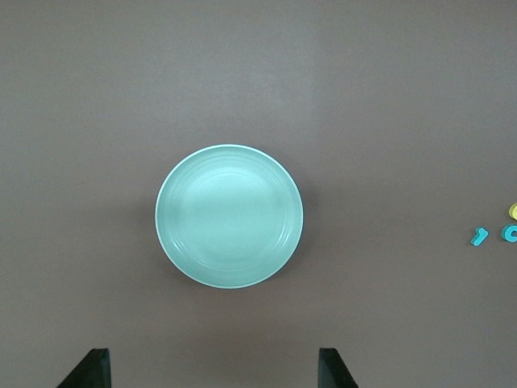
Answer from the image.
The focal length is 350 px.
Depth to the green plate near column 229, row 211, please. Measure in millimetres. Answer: About 492 millimetres
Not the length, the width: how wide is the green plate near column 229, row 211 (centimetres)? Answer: About 19.6 centimetres
